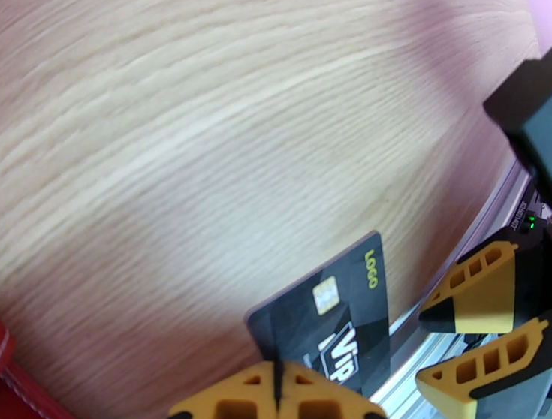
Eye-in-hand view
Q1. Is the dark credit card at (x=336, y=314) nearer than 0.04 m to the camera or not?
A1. No

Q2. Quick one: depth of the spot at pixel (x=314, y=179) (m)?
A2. 0.085 m

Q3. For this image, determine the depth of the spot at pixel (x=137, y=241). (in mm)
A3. 64 mm

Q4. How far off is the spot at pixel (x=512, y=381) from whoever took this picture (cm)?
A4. 7.1 cm

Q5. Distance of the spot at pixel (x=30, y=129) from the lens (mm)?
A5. 46 mm

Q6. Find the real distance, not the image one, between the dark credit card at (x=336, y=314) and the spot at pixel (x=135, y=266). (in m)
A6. 0.067 m

